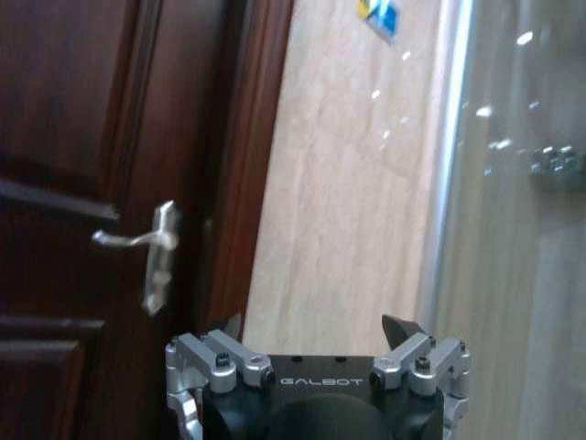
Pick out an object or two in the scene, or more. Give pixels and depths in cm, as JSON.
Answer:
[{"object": "door handle", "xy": [150, 253], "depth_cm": 48.4}]

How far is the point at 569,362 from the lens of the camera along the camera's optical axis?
559 millimetres

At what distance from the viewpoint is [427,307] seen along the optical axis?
0.754 m

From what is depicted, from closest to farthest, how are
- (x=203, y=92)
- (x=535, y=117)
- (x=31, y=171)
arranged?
1. (x=31, y=171)
2. (x=203, y=92)
3. (x=535, y=117)

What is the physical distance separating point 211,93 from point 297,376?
1.651 ft

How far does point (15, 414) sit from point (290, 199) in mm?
465

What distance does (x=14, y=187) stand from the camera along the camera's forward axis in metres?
0.401

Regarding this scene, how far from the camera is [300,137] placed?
0.553m

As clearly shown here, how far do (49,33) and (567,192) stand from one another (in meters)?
0.931

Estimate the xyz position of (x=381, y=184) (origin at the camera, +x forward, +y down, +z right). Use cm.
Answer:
(68.0, -6.4, 18.6)

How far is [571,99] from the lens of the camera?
2.060 ft

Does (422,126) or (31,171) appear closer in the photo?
(31,171)

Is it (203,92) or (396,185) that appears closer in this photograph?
(203,92)

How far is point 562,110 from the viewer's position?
25.05 inches

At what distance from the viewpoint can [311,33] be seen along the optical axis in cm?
56.2

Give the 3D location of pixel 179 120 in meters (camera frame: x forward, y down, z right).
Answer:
(0.517, -0.133, -0.211)

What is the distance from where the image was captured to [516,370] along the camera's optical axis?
61.5 cm

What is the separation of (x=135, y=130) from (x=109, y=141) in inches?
1.61
